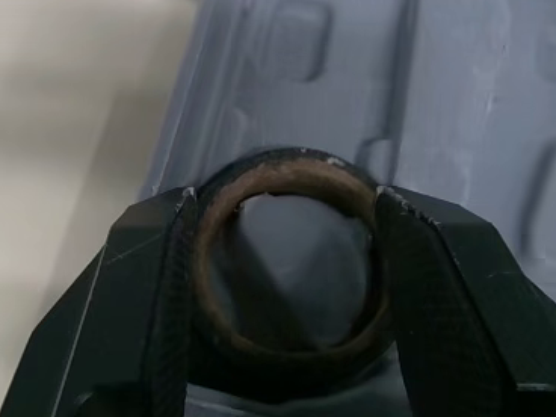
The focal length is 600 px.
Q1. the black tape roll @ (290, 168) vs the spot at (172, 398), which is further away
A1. black tape roll @ (290, 168)

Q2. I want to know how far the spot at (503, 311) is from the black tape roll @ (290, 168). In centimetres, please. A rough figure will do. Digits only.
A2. 5

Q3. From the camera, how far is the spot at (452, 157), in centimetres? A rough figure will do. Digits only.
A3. 11

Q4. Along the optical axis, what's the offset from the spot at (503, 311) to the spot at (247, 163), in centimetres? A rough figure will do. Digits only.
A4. 4

